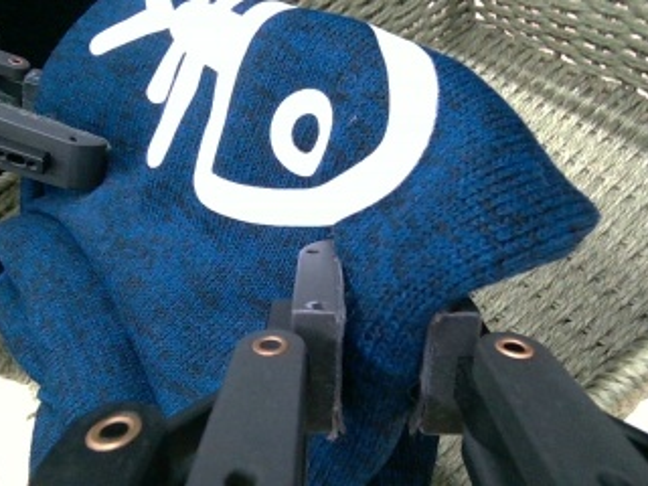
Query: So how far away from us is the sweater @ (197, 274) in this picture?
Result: Around 12.4 centimeters
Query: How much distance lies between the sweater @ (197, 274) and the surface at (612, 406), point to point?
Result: Around 10.9 centimeters
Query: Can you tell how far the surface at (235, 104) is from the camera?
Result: Around 12.8 centimeters
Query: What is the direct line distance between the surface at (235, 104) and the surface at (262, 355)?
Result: Around 8.6 centimeters
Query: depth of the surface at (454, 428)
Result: Around 8.1 centimeters
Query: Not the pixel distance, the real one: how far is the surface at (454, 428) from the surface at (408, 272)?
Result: Around 3.0 centimeters
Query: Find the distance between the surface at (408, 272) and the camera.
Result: Around 7.8 centimeters
